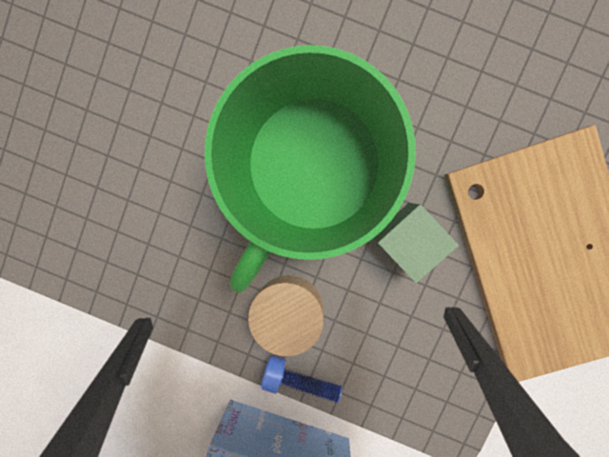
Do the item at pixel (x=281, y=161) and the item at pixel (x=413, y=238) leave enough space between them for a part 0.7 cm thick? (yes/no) Yes.
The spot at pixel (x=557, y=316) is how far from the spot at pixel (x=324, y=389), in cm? 15.7 cm.
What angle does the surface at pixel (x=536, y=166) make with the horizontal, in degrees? 0°.
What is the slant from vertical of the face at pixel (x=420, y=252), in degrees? 90°.
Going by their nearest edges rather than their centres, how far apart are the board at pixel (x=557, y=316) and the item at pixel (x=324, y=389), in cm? 10.7 cm.
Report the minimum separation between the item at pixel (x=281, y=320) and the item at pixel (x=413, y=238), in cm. 5.2 cm.
